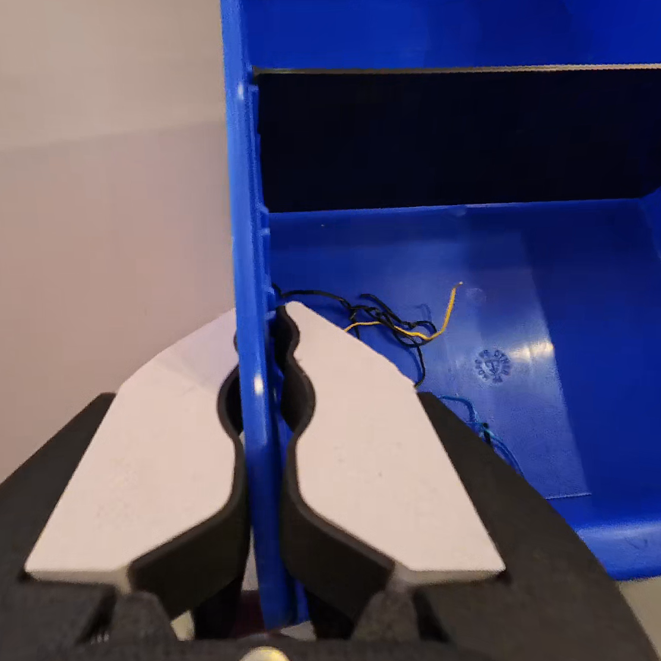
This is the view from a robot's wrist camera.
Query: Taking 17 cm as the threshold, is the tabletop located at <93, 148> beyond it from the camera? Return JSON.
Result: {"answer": true}
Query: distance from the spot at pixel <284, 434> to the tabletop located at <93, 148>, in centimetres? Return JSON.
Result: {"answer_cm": 26.1}
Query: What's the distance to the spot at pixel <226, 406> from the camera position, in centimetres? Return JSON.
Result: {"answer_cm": 9.1}
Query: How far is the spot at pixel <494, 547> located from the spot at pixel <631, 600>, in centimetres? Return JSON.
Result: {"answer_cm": 17.9}
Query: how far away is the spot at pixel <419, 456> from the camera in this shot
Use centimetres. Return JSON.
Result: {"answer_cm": 8.1}
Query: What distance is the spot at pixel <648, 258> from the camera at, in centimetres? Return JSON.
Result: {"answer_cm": 23.1}
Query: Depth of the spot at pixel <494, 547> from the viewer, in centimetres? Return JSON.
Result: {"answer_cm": 6.8}
